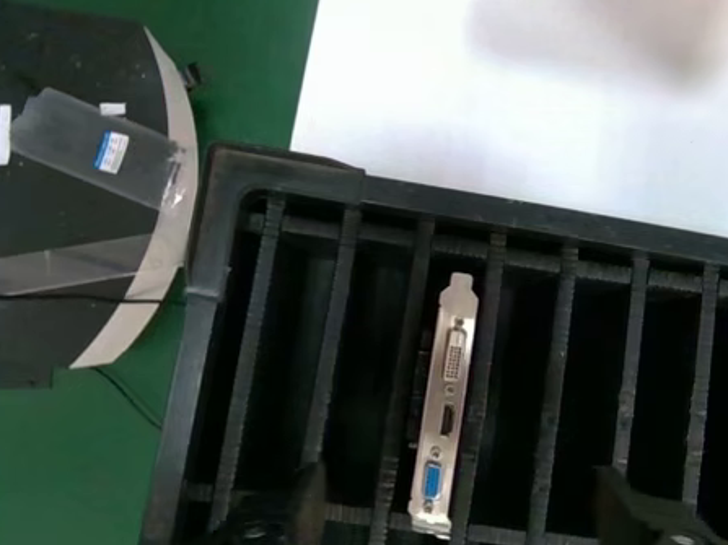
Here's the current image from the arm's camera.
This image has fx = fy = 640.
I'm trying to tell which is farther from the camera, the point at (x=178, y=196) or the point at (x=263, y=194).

Looks like the point at (x=178, y=196).

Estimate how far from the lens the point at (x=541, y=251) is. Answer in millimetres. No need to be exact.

Roughly 351 mm from the viewpoint.

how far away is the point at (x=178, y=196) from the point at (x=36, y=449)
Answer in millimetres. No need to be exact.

Best guess: 539 mm.

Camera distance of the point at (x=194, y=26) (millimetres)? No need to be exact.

Roughly 1181 mm from the viewpoint.

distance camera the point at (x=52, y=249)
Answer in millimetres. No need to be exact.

That's 919 mm.

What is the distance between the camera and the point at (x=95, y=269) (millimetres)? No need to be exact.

The point at (x=95, y=269) sits about 917 mm away.

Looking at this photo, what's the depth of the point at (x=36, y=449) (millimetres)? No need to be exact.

Around 1135 mm.

